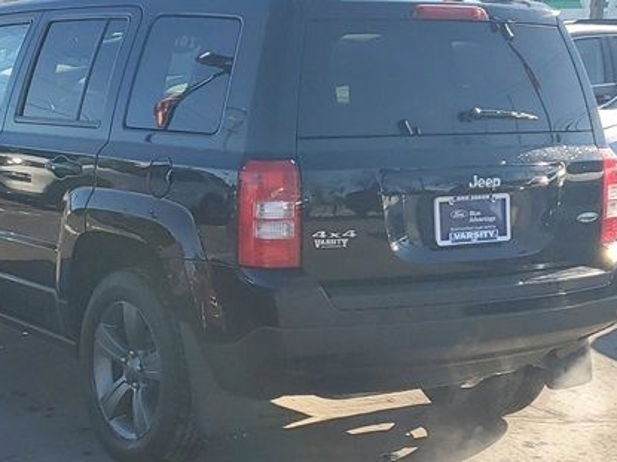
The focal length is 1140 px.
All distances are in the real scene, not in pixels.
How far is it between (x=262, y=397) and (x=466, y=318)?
0.80 metres

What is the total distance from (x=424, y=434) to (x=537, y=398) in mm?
862

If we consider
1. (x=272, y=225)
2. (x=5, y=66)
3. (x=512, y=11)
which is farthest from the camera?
(x=5, y=66)

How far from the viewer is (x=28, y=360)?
20.5 feet

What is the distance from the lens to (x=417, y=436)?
17.1 ft

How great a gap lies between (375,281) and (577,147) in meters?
1.15

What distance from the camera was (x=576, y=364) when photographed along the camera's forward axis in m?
4.92

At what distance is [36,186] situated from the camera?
16.6 feet

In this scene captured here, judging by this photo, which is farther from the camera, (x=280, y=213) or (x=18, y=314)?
(x=18, y=314)

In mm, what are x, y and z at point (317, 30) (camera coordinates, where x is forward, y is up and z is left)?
(4177, 731, -32)

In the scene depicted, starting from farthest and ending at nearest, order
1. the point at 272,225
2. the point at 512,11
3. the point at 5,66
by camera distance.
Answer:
1. the point at 5,66
2. the point at 512,11
3. the point at 272,225

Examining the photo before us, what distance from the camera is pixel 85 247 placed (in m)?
4.76

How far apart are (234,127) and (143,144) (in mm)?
561

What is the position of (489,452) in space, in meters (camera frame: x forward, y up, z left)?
(5.04, -0.96, -0.79)

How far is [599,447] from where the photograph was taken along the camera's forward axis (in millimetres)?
5146

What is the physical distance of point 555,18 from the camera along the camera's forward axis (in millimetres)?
4877

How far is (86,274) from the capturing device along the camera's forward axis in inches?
192

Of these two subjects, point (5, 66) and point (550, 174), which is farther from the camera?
point (5, 66)

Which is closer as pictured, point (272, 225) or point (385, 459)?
point (272, 225)

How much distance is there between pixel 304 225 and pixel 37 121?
5.92 feet

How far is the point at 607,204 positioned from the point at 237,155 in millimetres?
1659

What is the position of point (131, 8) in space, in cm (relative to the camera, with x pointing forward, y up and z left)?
(488, 96, 76)

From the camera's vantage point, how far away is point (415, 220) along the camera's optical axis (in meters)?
4.22
